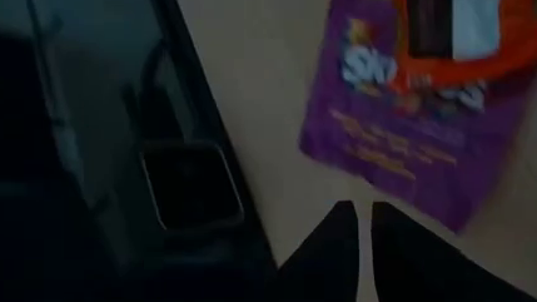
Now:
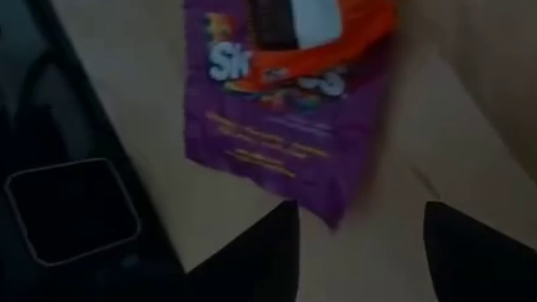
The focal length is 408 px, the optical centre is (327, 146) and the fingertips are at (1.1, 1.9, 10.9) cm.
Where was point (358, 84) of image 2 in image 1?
[498, 98]
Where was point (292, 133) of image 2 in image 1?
[420, 137]
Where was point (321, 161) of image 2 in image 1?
[447, 166]
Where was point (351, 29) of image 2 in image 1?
[507, 47]
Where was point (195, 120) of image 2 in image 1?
[317, 116]
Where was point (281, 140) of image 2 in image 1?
[406, 143]
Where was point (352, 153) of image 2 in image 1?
[483, 161]
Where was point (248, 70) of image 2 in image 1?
[385, 76]
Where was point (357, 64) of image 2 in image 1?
[502, 80]
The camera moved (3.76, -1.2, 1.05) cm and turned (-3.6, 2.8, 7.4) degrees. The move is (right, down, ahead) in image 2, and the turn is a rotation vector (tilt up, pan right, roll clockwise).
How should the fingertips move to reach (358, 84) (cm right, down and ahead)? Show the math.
Same point in image 1: (498, 98)
Lens distortion: small
With the camera's turn undone = (498, 98) rotated by (3.6, -2.8, -7.4) degrees = (468, 53)
Disparity in x = 468 − 358 = 110 px
Pixels from centre = 468 − 327 = 141 px
Depth = (focal length × move right − pixels from centre × move ahead) / disparity = (408 × 3.76 − 141 × 1.05) / 110 = (1534.08 − 148.05) / 110 = 1386.03 / 110 = 12.6 cm
Right of the camera = (x − centre x) × depth / focal length = (358 − 327) × 12.6 / 408 = 1.0 cm
Down from the camera = (y − centre y) × depth / focal length = (84 − 146) × 12.6 / 408 = -1.9 cm
From the fingertips = (right, down, depth) − fingertips = (1.0, -1.9, 12.6) − (1.1, 1.9, 10.9) = (-0.1, -3.8, 1.7) cm
Between the fingers? no
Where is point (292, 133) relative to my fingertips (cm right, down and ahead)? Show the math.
Same point in image 1: (420, 137)
Lens distortion: small
With the camera's turn undone = (420, 137) rotated by (3.6, -2.8, -7.4) degrees = (396, 101)
Disparity in x = 396 − 292 = 104 px
Pixels from centre = 396 − 327 = 69 px
Depth = (focal length × move right − pixels from centre × move ahead) / disparity = (408 × 3.76 − 69 × 1.05) / 104 = (1534.08 − 72.45) / 104 = 1461.63 / 104 = 14.1 cm
Right of the camera = (x − centre x) × depth / focal length = (292 − 327) × 14.1 / 408 = -1.2 cm
Down from the camera = (y − centre y) × depth / focal length = (133 − 146) × 14.1 / 408 = -0.4 cm
From the fingertips = (right, down, depth) − fingertips = (-1.2, -0.4, 14.1) − (1.1, 1.9, 10.9) = (-2.3, -2.3, 3.2) cm
Between the fingers? no
